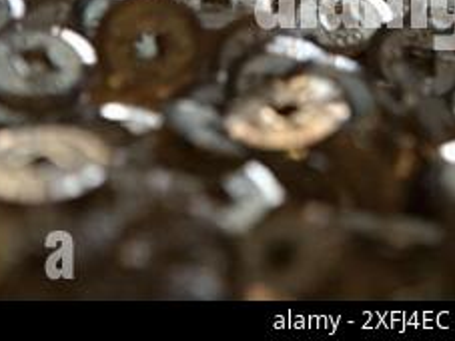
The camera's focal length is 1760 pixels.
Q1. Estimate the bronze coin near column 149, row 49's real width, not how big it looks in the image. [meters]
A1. 0.021

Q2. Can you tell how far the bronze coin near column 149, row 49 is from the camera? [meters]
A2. 0.334

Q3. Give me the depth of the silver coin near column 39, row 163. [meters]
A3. 0.300

